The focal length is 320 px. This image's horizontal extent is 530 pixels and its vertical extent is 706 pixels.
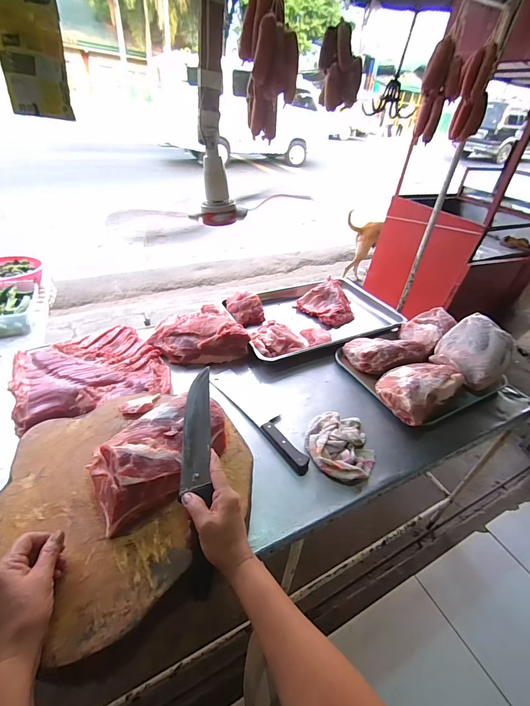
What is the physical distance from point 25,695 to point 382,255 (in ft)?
7.14

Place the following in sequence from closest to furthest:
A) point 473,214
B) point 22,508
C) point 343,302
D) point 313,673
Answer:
point 313,673 → point 22,508 → point 343,302 → point 473,214

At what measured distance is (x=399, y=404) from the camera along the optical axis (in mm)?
752

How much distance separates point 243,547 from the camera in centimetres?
41.7

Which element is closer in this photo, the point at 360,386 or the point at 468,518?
the point at 360,386

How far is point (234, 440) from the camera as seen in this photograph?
1.986ft

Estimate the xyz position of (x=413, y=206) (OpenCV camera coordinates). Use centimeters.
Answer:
(82.0, -81.0, 175.0)

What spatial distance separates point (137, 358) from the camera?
846 mm

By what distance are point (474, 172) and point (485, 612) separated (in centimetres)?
235.5

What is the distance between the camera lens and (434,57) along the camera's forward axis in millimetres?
759

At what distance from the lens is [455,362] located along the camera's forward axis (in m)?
0.89

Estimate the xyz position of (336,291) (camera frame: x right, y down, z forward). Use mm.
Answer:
(272, -234, 1209)

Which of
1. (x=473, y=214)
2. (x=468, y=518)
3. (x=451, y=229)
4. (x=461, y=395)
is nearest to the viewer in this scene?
(x=461, y=395)

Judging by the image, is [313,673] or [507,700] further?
[507,700]

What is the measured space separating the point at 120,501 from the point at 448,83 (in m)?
1.13

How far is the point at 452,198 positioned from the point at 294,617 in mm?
2566

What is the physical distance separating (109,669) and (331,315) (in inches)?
38.80

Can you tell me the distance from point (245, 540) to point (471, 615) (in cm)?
109.4

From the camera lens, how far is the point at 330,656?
0.34m

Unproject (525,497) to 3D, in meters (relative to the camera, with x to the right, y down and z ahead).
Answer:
(1.158, 0.644, 1.409)

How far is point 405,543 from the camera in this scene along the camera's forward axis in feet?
4.17

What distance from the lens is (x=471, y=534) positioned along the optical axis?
1241 millimetres

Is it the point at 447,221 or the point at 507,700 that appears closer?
the point at 507,700
